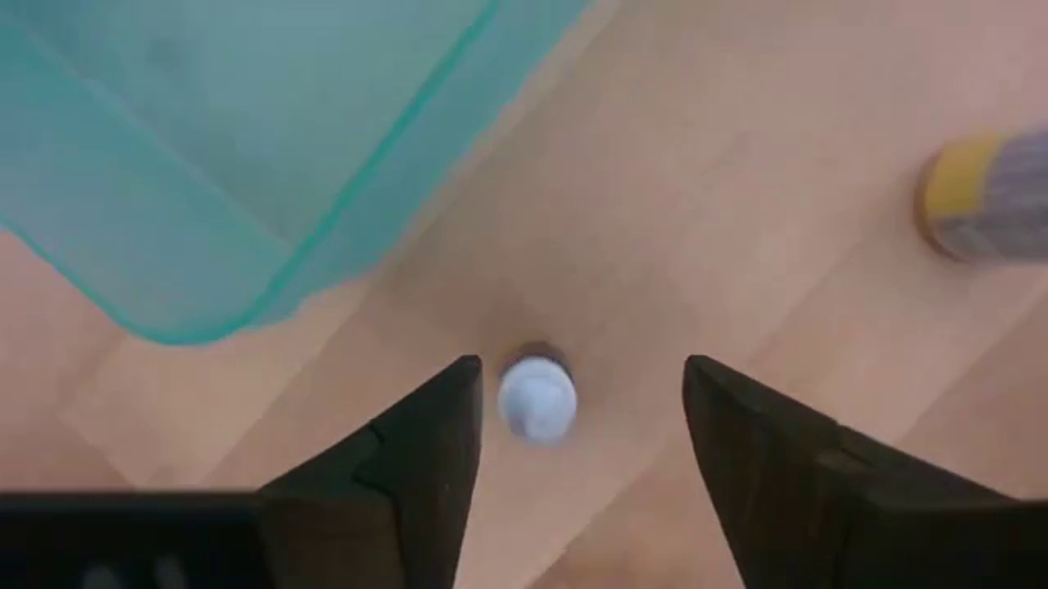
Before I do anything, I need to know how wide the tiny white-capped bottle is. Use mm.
19 mm
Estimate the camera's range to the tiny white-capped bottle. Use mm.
123 mm
